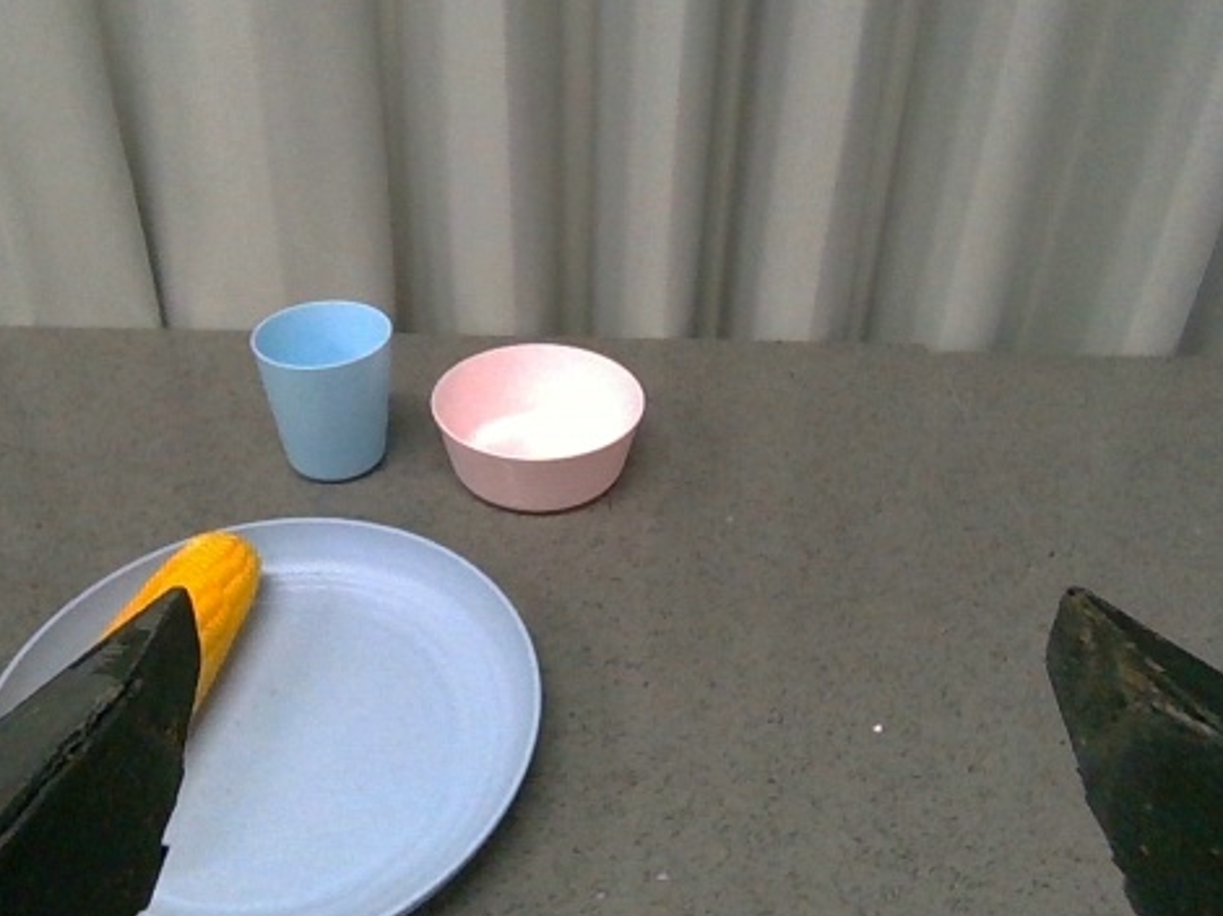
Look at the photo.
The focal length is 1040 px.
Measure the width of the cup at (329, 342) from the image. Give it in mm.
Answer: approximately 66 mm
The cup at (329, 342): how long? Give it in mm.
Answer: approximately 104 mm
